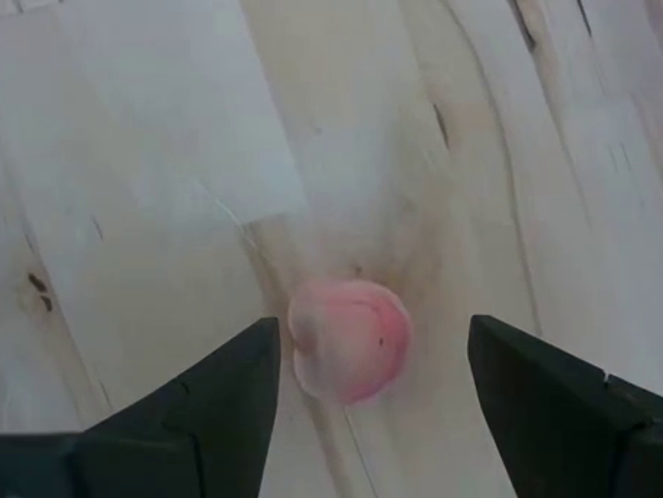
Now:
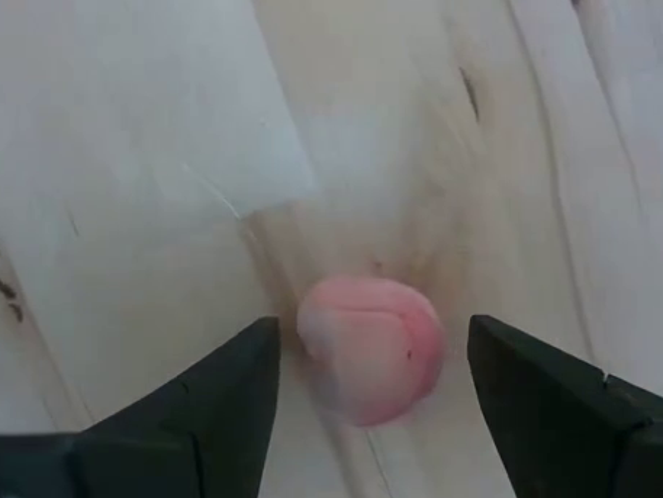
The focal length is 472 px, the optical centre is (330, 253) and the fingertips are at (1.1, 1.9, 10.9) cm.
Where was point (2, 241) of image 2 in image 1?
[35, 239]
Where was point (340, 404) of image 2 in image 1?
[321, 384]
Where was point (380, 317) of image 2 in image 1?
[358, 311]
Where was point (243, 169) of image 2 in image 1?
[243, 184]
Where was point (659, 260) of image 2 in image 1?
[604, 271]
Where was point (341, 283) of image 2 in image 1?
[325, 283]
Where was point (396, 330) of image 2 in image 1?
[371, 323]
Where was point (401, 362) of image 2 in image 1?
[374, 348]
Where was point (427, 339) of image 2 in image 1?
[397, 329]
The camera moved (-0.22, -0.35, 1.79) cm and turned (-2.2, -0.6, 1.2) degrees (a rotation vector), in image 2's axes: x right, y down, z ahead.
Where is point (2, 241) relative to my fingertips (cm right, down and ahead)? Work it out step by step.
Same point in image 1: (35, 239)
Lens distortion: small
With the camera's turn undone = (35, 239) rotated by (2.2, 0.6, -1.2) degrees = (41, 227)
Parallax in x = 41 - 2 = 39 px
Pixels from centre = 41 - 330 = -289 px
Depth = (focal length * move right - pixels from centre * move ahead) / parallax = (472 * (-0.22) - (-289) * 1.79) / 39 = (-103.84 - (-517.31)) / 39 = 413.47 / 39 = 10.6 cm
Right of the camera = (x - centre x) * depth / focal length = (2 - 330) * 10.6 / 472 = -7.4 cm
Down from the camera = (y - centre y) * depth / focal length = (241 - 253) * 10.6 / 472 = -0.3 cm
Offset = (right, down, depth) - fingertips = (-7.4, -0.3, 10.6) - (1.1, 1.9, 10.9) = (-8.5, -2.2, -0.3) cm
Between the fingers? no
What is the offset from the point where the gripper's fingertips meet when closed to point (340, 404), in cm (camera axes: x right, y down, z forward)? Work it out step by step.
Same point in image 1: (321, 384)
Lens distortion: small
With the camera's turn undone = (321, 384) rotated by (2.2, 0.6, -1.2) degrees = (329, 365)
Parallax in y = 365 - 404 = -39 px
Pixels from centre = 365 - 253 = 112 px
Depth = (focal length * move down - pixels from centre * move ahead) / parallax = (472 * (-0.35) - 112 * 1.79) / (-39) = (-165.2 - 200.48) / (-39) = -365.68 / (-39) = 9.4 cm
Right of the camera = (x - centre x) * depth / focal length = (340 - 330) * 9.4 / 472 = 0.2 cm
Down from the camera = (y - centre y) * depth / focal length = (404 - 253) * 9.4 / 472 = 3.0 cm
Offset = (right, down, depth) - fingertips = (0.2, 3.0, 9.4) - (1.1, 1.9, 10.9) = (-0.9, 1.1, -1.5) cm
Between the fingers? yes
